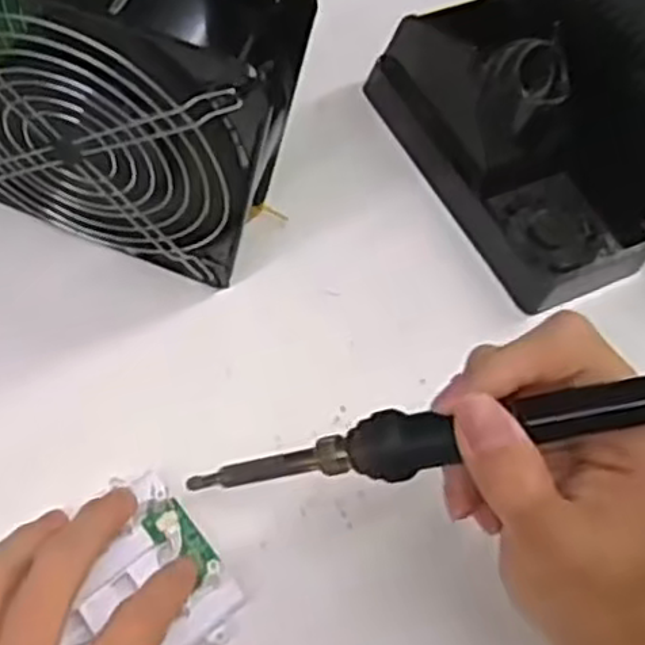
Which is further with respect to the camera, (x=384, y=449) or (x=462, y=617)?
(x=462, y=617)

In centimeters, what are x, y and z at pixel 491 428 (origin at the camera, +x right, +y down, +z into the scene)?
(4.8, 3.0, 27.1)

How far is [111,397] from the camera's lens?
37.9cm

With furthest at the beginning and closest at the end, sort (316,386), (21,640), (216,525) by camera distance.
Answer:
(316,386), (216,525), (21,640)

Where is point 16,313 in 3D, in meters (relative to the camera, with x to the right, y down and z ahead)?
(-0.139, -0.003, 0.384)

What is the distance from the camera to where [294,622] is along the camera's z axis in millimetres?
347

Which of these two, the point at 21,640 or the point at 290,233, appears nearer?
the point at 21,640

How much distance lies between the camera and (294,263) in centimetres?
41.6

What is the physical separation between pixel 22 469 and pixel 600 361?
0.225m

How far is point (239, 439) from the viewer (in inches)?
14.88

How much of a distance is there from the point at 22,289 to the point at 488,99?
234 millimetres

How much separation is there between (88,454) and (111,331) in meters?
0.057

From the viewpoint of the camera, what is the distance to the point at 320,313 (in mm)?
410

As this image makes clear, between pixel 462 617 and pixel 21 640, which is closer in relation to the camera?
pixel 21 640

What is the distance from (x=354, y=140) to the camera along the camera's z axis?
1.495ft

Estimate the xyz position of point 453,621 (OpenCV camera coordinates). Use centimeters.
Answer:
(4.7, 11.1, 35.6)

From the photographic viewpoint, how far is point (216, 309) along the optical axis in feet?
1.309

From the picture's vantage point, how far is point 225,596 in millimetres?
333

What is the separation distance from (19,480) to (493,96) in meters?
0.269

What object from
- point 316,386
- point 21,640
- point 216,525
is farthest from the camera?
point 316,386

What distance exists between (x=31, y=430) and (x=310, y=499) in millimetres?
119

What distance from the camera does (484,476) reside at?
0.274 meters

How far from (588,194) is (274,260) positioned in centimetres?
16.5
